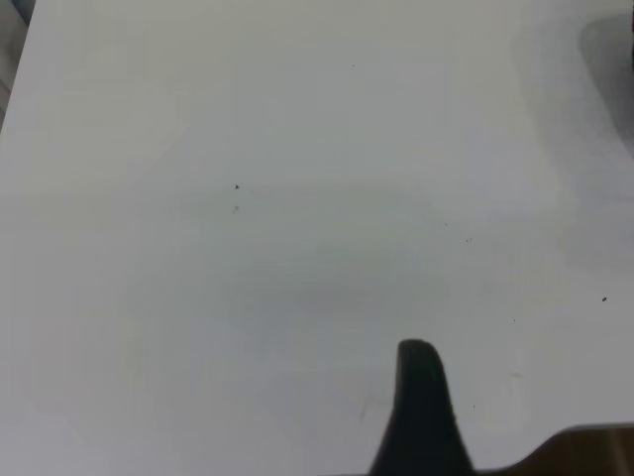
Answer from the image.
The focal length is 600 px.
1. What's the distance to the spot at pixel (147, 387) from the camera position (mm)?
418 mm
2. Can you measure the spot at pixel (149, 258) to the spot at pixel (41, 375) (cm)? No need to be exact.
11 cm
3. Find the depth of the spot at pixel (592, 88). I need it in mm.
546 mm
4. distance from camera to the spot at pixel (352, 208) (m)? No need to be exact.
0.49 m
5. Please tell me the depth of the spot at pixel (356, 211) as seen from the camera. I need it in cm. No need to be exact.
49 cm
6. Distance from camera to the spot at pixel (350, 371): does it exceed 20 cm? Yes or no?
yes
